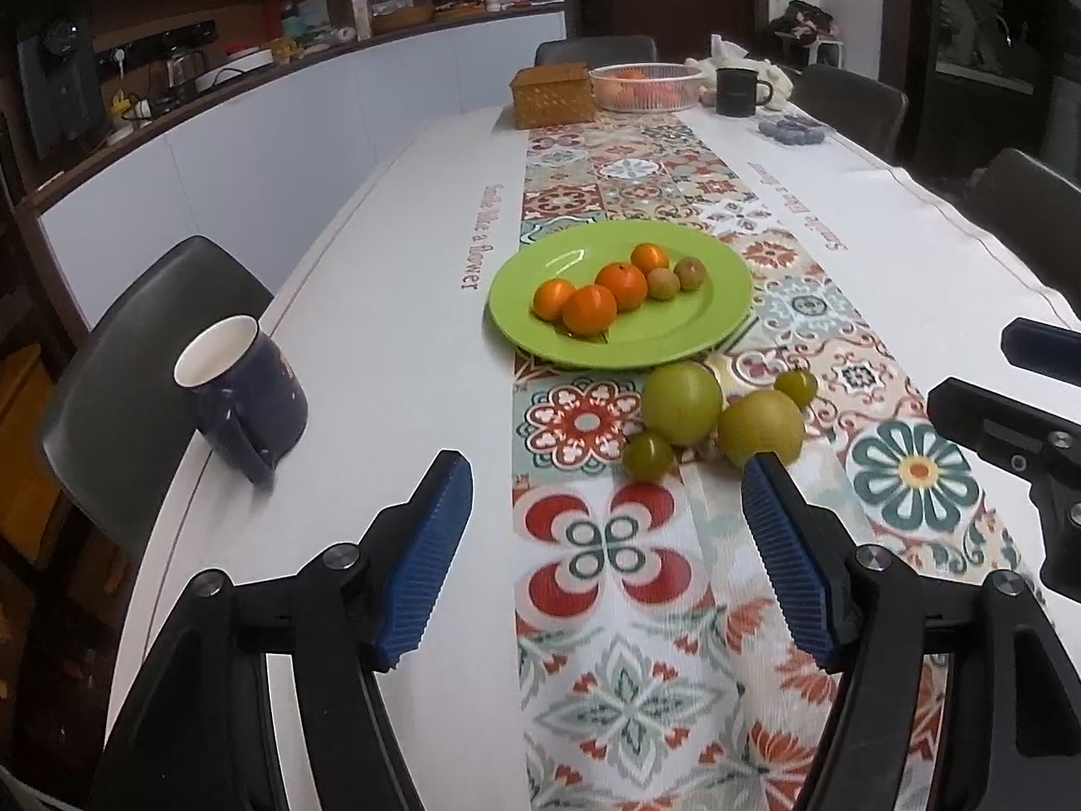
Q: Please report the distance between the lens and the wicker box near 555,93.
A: Depth: 0.880 m.
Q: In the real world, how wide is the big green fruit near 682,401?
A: 0.045 m
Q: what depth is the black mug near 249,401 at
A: Around 0.266 m.
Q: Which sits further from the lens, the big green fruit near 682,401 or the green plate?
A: The green plate, I'd say.
